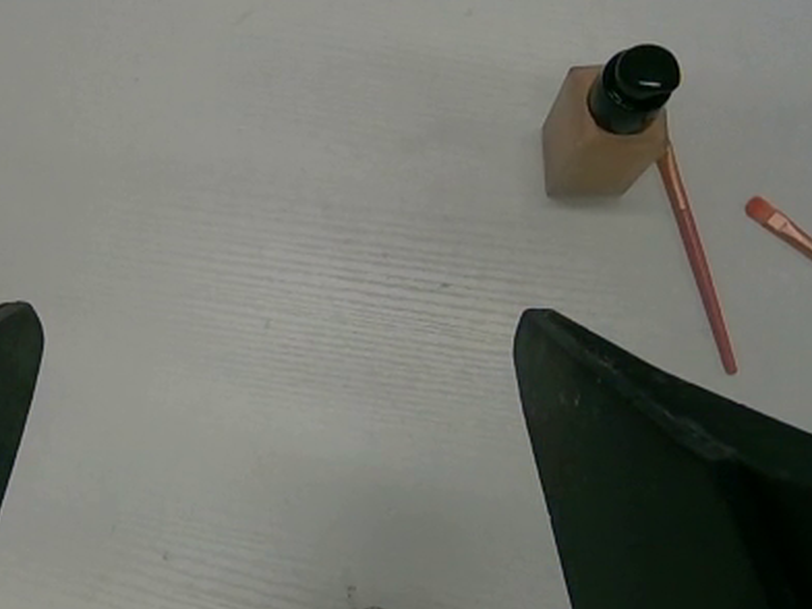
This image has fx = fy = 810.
Q1. With a left-right mirroring error, which side of the gripper would the tan bottle at (607, 133) show up on in the camera image, left or right?
A1. left

Q2. For a narrow frame that holds only half the photo, left or right, which half should go in so the black cap at (634, 83) is included?
A2. right

